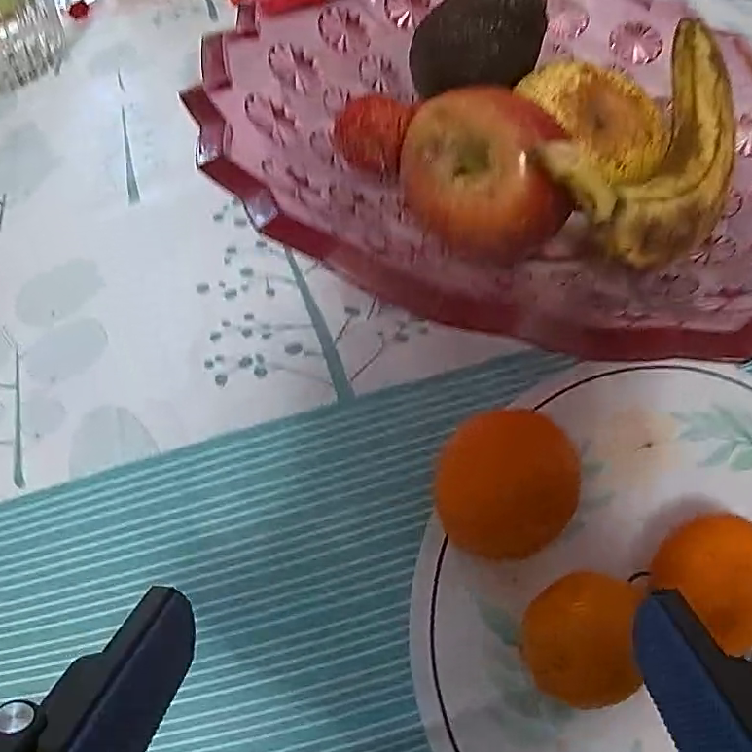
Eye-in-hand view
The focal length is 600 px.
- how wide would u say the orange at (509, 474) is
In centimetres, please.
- 4.1 cm.
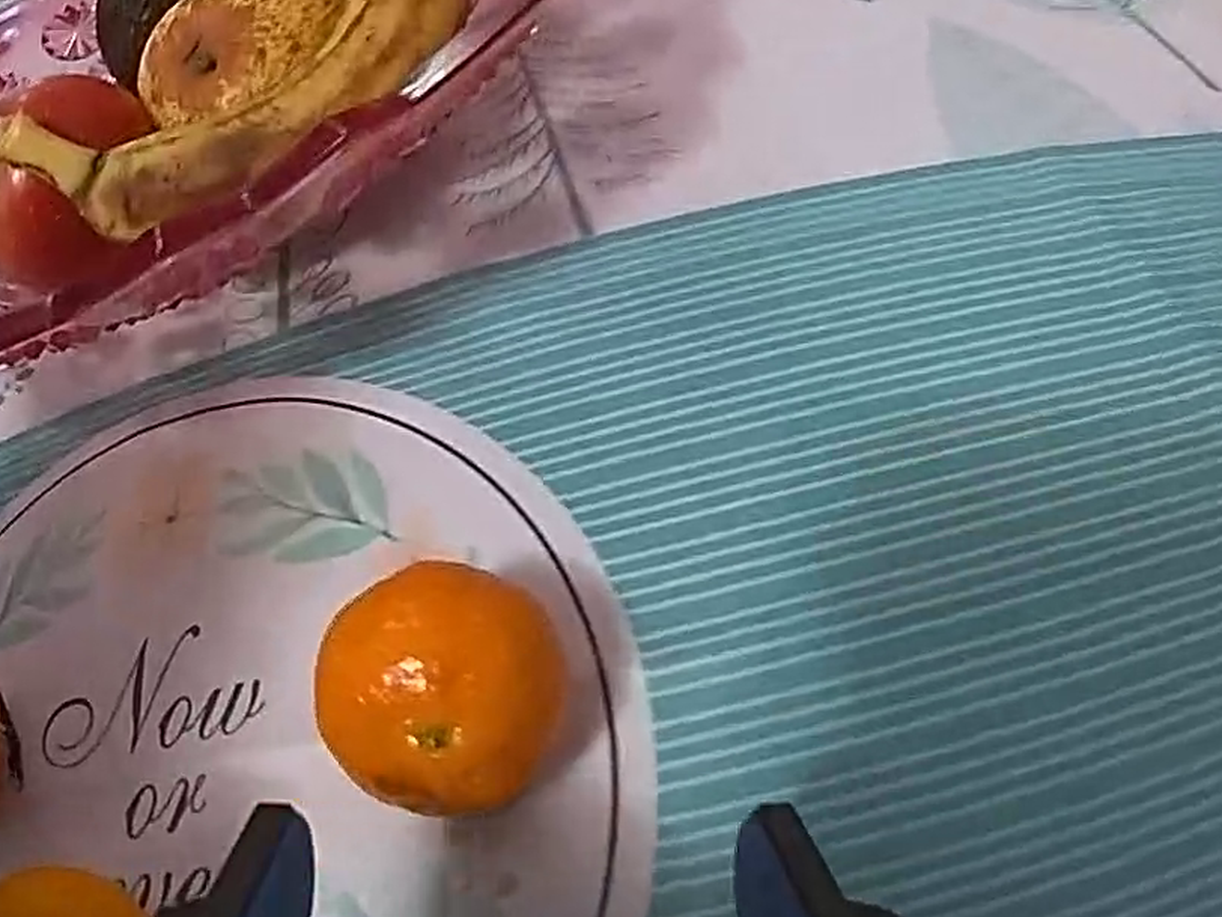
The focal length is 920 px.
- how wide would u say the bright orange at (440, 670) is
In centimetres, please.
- 3.8 cm.
